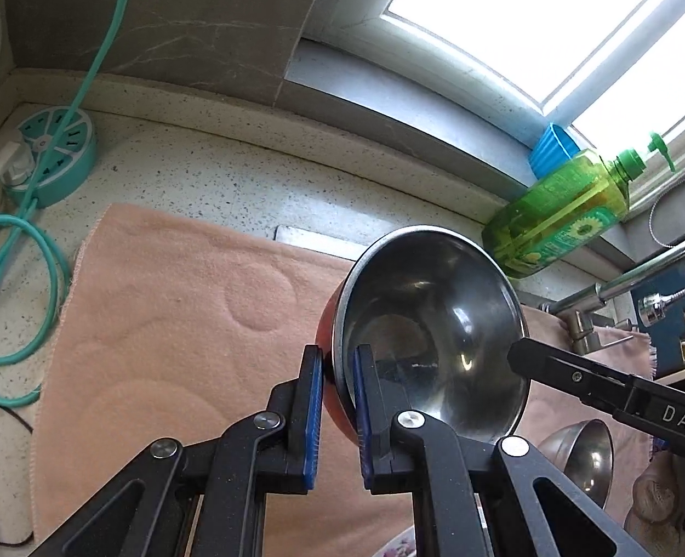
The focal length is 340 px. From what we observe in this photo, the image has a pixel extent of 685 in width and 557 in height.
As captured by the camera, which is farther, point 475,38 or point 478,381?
point 475,38

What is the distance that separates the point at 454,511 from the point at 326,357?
7.2 centimetres

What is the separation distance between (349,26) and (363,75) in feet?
0.228

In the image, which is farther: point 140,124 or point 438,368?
point 140,124

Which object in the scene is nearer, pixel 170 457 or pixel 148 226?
pixel 170 457

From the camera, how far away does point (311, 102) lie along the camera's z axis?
0.309 metres

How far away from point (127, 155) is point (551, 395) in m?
0.546

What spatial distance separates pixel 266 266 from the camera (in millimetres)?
259

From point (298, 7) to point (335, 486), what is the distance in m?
0.377

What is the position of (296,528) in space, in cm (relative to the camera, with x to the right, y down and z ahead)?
(-3.2, 17.5, 18.6)

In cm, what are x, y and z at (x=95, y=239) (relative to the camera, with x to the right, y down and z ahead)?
(-18.0, -2.7, 19.7)

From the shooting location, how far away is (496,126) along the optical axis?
436 millimetres

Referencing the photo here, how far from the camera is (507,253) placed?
39.1 cm

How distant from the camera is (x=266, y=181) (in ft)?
1.089

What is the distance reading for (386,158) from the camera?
0.358 m

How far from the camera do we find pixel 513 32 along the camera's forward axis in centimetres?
32.3

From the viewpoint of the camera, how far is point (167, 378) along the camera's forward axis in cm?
19.5
